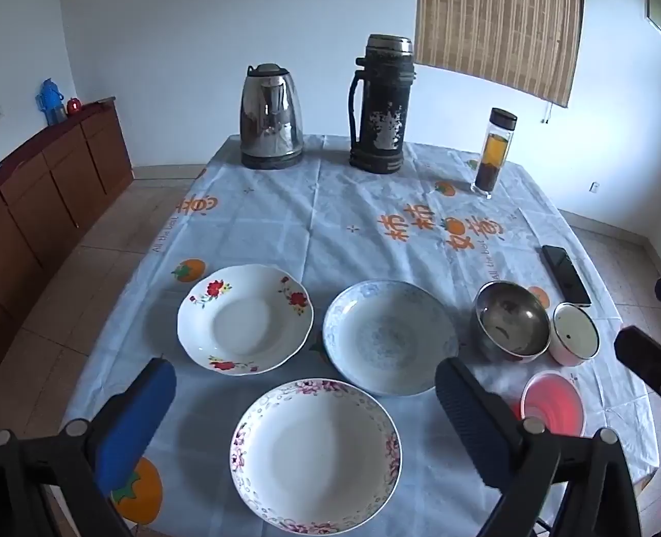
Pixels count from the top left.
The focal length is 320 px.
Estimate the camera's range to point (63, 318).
122.9 centimeters
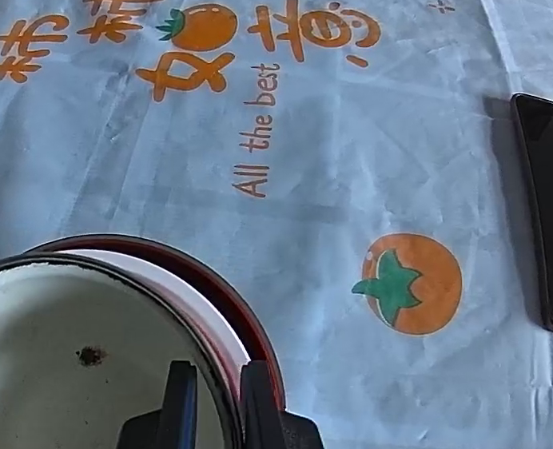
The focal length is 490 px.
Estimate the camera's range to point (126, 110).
28.2 centimeters
